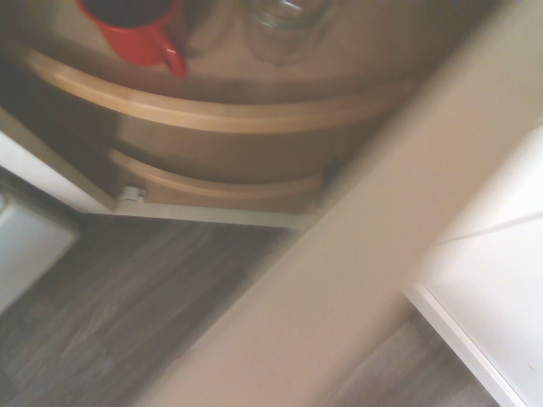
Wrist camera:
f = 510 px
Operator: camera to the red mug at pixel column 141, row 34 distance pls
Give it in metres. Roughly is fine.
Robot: about 0.42 m
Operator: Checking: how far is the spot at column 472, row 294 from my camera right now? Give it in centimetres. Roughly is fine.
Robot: about 65 cm
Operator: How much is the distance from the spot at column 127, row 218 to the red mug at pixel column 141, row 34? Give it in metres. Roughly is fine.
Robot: about 0.53 m
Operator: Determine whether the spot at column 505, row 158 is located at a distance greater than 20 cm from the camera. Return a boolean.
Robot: false
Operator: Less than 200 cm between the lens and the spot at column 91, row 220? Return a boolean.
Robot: true
